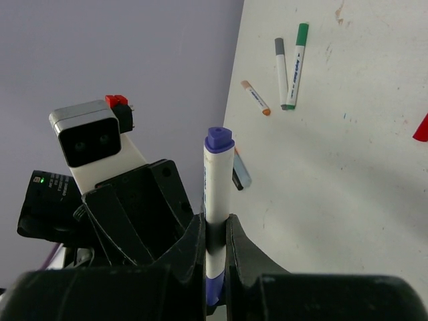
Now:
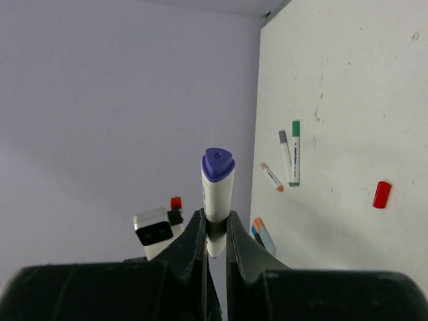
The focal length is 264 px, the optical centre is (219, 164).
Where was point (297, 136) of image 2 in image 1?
[303, 44]
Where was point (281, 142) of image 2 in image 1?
[277, 53]
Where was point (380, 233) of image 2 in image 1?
[411, 171]
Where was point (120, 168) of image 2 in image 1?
[60, 71]
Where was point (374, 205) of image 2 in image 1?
[414, 137]
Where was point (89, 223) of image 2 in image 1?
[21, 140]
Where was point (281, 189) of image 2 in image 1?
[267, 113]
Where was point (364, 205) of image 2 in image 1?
[394, 136]
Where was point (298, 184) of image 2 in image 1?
[294, 107]
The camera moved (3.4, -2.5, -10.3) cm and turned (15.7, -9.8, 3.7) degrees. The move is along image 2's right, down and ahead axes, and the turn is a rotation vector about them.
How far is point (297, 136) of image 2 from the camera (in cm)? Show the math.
Same point in image 1: (303, 44)
Lens distortion: small
Without the rotation = (303, 44) rotated by (-15.7, 9.8, -3.7) degrees = (341, 112)
Disparity in x = 341 - 297 = 44 px
Pixels from centre = 341 - 219 = 122 px
Depth = (focal length · move right - pixels from centre · move ahead) / disparity = (264 · 3.4 - 122 · (-10.3)) / 44 = (897.6 - (-1256.6)) / 44 = 2154.2 / 44 = 49.0 cm
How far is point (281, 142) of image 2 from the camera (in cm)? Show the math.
Same point in image 1: (277, 53)
Lens distortion: small
Without the rotation = (277, 53) rotated by (-15.7, 9.8, -3.7) degrees = (315, 123)
Disparity in x = 315 - 281 = 34 px
Pixels from centre = 315 - 219 = 96 px
Depth = (focal length · move right - pixels from centre · move ahead) / disparity = (264 · 3.4 - 96 · (-10.3)) / 34 = (897.6 - (-988.8)) / 34 = 1886.4 / 34 = 55.5 cm
